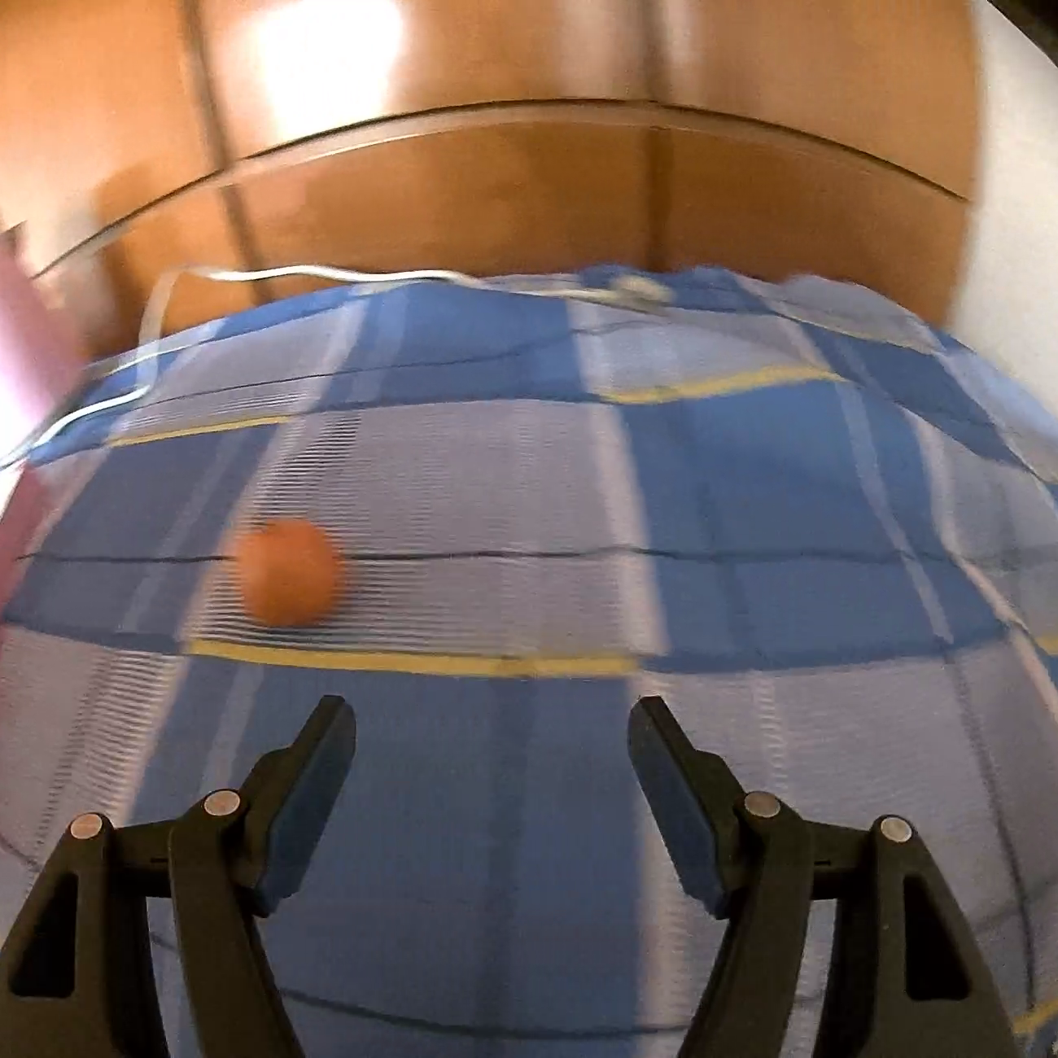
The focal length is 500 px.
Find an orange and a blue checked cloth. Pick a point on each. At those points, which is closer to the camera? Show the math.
Orange: at (286, 563), depth ≈ 15.5 cm
Blue checked cloth: at (784, 512), depth ≈ 18.6 cm
Compare the depths: 15.5 < 18.6
Closer to the camera: orange
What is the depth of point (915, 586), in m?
0.154
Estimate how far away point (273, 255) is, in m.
0.388
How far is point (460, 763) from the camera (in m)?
0.135
